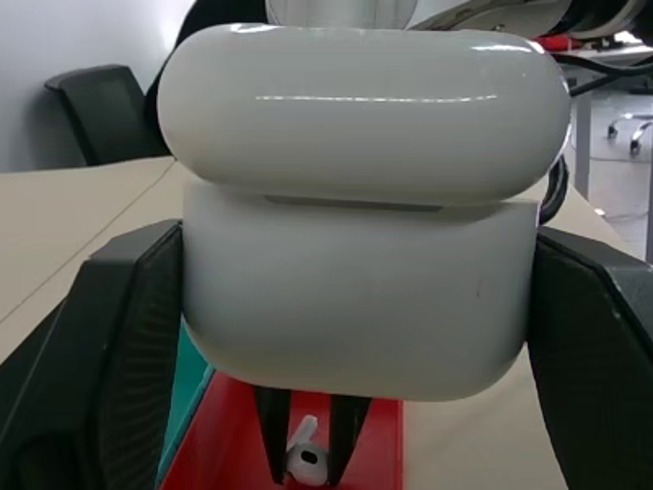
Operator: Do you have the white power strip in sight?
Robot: no
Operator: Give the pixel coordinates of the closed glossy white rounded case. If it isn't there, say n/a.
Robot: (365, 209)
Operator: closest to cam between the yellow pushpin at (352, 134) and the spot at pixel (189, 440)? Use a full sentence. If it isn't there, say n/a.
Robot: n/a
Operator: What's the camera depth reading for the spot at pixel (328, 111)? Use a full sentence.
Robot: In this image, the depth of the spot at pixel (328, 111) is roughly 7.9 cm.
